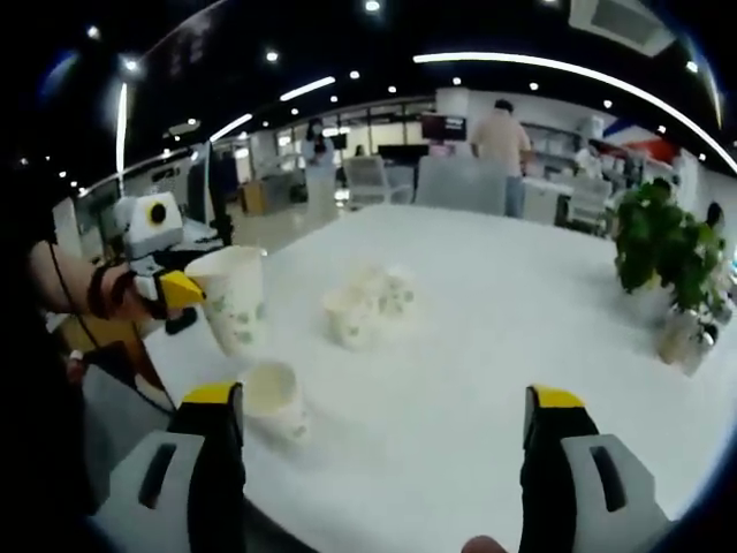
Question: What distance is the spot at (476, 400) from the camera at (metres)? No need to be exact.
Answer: 0.27

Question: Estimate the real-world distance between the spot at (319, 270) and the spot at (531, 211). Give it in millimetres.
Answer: 2707

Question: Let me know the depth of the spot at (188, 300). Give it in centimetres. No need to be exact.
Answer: 14

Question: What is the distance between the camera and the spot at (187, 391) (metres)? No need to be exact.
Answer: 0.28

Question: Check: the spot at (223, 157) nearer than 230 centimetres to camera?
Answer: No

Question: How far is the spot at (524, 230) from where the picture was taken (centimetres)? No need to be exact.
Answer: 83

